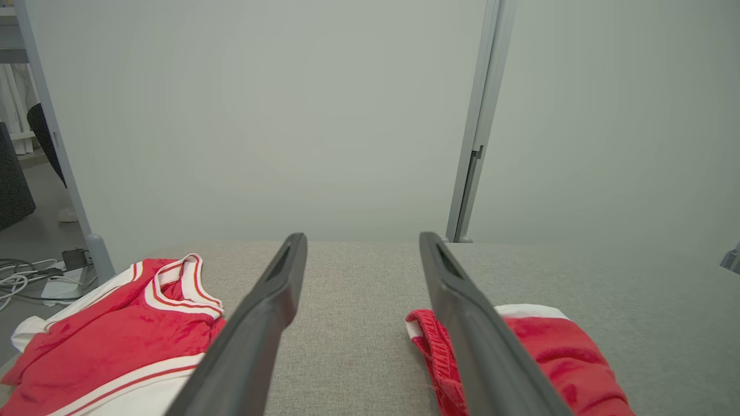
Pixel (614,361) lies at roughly 26.3 centimeters from the camera.
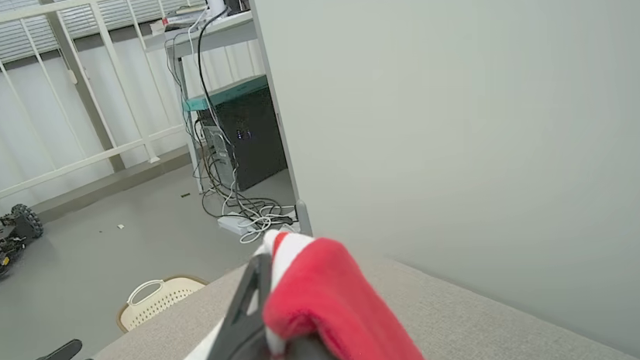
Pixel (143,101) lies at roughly 201.2 centimeters from the camera.
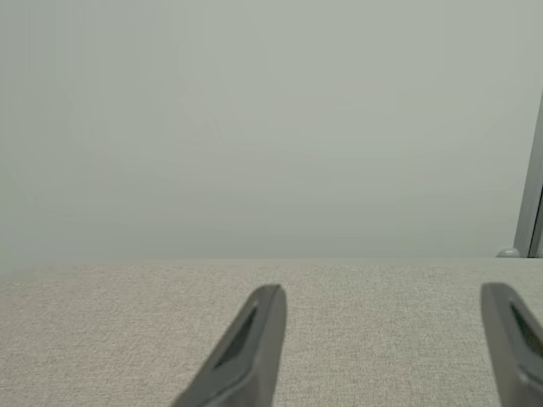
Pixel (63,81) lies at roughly 70.7 centimeters from the camera.
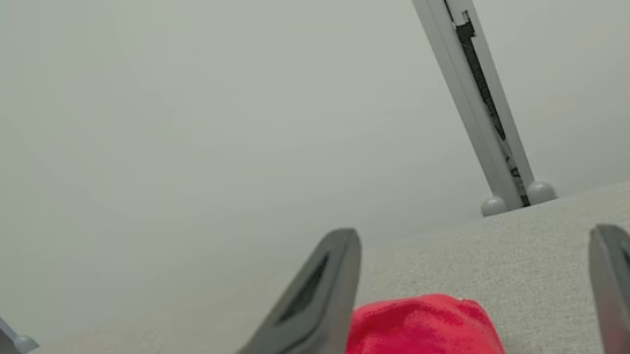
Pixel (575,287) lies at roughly 35.5 centimeters from the camera.
